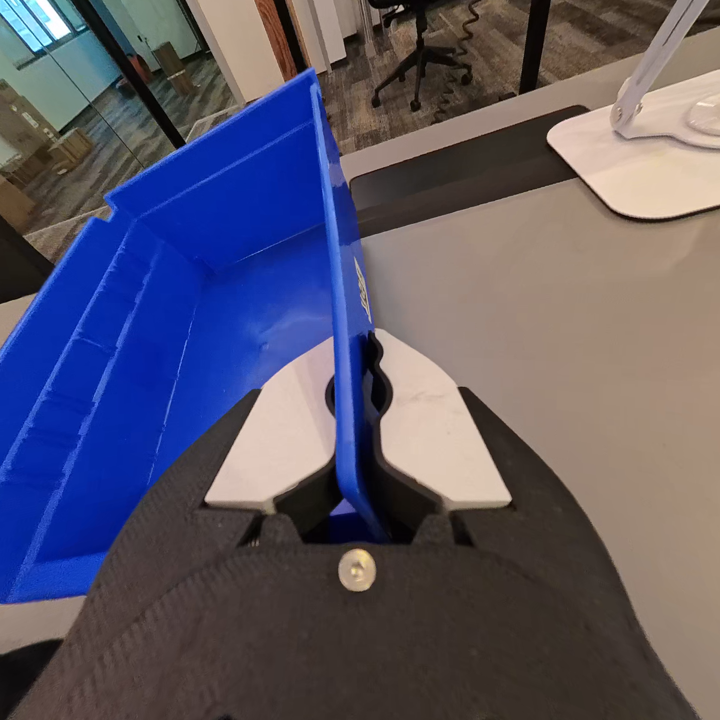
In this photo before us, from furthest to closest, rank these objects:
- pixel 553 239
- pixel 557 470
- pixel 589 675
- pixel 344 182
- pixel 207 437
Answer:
pixel 553 239, pixel 344 182, pixel 557 470, pixel 207 437, pixel 589 675

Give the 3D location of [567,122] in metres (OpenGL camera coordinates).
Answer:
(0.205, 0.235, -0.299)

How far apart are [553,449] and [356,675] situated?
0.161 m

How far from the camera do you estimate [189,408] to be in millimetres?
239

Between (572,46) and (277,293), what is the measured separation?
2.869 m

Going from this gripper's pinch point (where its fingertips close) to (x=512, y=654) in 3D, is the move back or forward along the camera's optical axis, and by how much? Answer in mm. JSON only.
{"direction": "back", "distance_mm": 102}

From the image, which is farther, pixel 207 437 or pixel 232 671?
pixel 207 437

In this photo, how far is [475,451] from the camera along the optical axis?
0.073m

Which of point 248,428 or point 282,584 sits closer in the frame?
point 282,584

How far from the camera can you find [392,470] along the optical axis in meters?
0.069

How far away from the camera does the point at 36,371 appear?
0.593 feet

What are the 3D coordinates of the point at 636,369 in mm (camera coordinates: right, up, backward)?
(156, -6, -171)

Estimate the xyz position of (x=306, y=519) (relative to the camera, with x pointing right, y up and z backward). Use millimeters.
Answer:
(-13, -37, -71)

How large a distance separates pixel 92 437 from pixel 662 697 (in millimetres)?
264

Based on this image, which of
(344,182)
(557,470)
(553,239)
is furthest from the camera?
(553,239)

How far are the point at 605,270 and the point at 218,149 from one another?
30.3cm

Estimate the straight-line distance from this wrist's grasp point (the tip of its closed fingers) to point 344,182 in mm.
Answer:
125

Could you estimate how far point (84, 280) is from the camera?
0.221 meters

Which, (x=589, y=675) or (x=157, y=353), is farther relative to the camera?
(x=157, y=353)

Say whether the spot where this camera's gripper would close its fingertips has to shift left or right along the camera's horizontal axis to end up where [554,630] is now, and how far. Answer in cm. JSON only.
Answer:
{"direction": "right", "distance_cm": 2.7}

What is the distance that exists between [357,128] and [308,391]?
2.617 meters

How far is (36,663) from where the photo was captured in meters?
0.163

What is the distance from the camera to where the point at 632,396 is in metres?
0.164

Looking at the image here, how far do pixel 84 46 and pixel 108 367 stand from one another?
6982mm

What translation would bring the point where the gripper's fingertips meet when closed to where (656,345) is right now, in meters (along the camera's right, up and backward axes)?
(0.171, -0.002, -0.032)

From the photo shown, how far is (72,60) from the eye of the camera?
4.128 metres

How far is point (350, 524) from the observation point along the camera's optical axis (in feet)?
0.426
